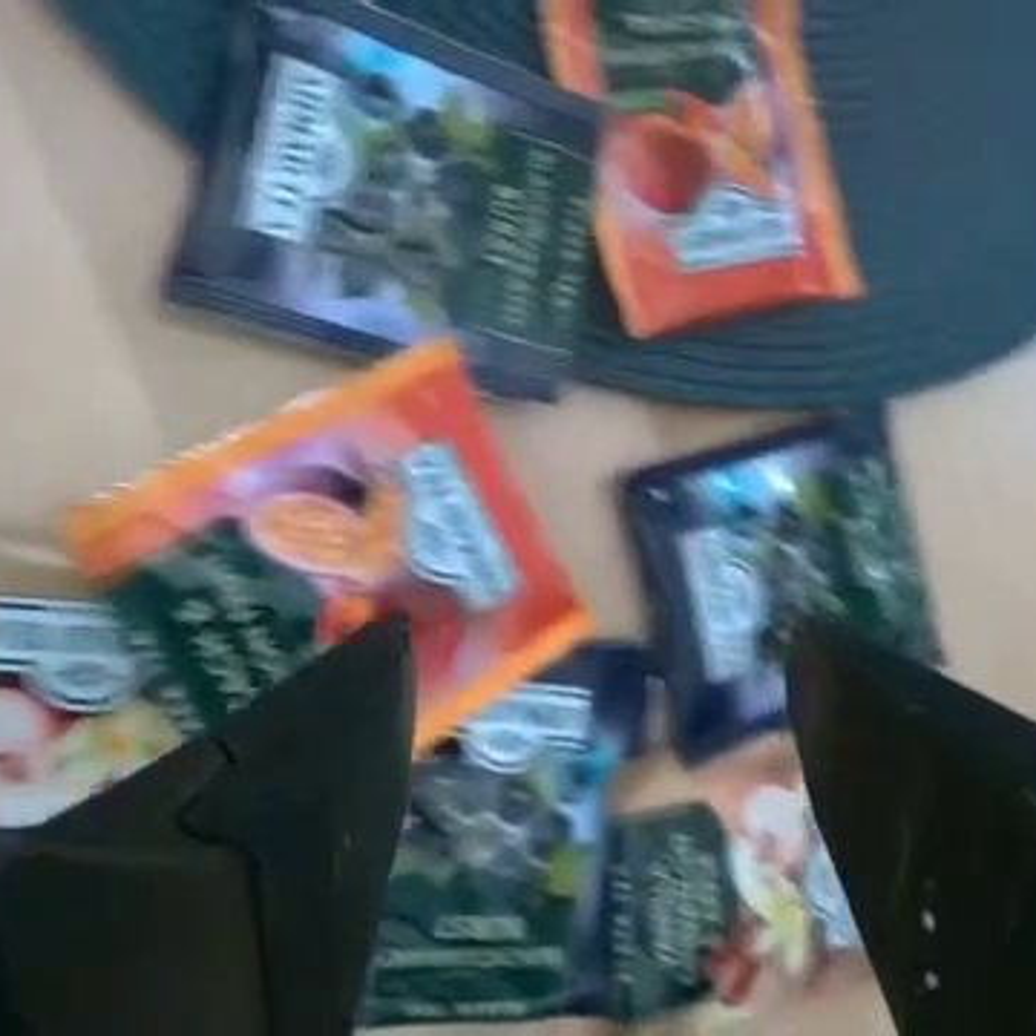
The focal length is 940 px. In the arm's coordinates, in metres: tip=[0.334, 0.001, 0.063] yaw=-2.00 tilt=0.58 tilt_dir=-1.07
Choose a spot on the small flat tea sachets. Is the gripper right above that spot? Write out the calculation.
Small flat tea sachets: pixel (444, 617)
Going straight down, the gripper lands at: (445, 649)
Offset right in the image ≈ 0.000 m
Offset up in the image ≈ 0.005 m
Image right, in the arm's axes = (cos(yaw), sin(yaw)) = (cos(-2.00), sin(-2.00)) = (-0.416, -0.909)
Image up, in the arm's axes = (-sin(yaw), cos(yaw)) = (0.909, -0.416)
Move = offset right * image right + offset up * image up = 0.000 * (-0.416, -0.909) + 0.005 * (0.909, -0.416) = (0.005, -0.002) m
New position = tip + move = (0.334, 0.001) + (0.005, -0.002) = (0.339, -0.001) m
Distance to move = sqrt(0.005^2 + (-0.002)^2) = 0.005 m
Lined up (within 0.02 m)? 0.005 < 0.02, so yes
